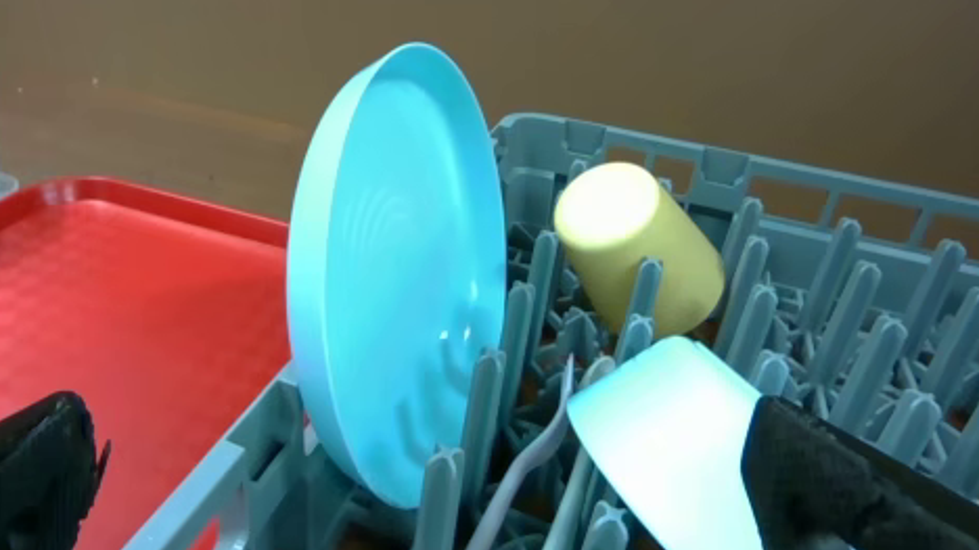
Distance from the claw tips to the blue plate seen at 394,266 is estimated at 20.5 cm.
Lining my fingers up with the yellow cup takes a sideways move of 9.8 cm to the right.
The distance from the camera to the yellow cup is 33.3 cm.
